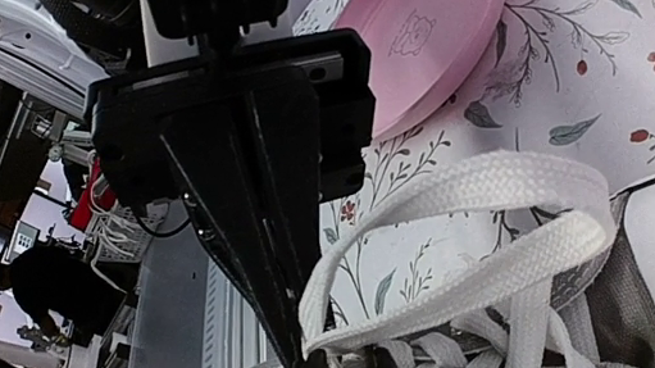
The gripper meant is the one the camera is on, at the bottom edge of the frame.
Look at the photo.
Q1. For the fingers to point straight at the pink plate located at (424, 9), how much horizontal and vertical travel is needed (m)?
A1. 0.061 right / 0.043 up

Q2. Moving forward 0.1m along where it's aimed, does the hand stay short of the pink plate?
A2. Yes.

